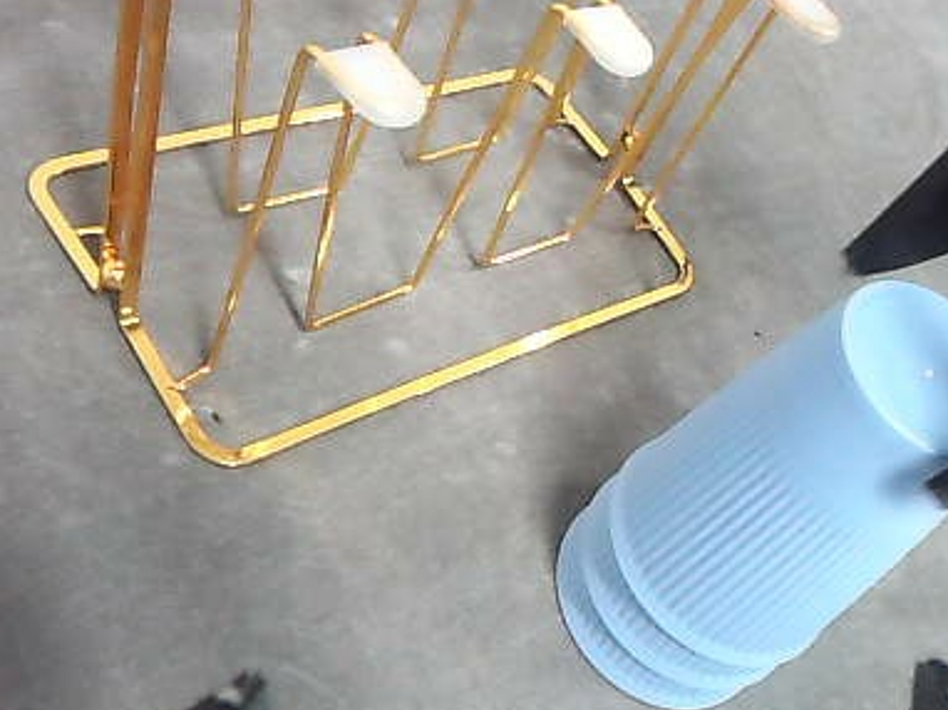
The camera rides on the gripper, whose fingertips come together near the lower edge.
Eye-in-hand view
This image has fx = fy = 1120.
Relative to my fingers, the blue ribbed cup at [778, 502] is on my right.
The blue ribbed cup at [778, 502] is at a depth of 29.7 centimetres.
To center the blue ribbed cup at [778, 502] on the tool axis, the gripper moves 4.7 centimetres to the right and 5.1 centimetres down.
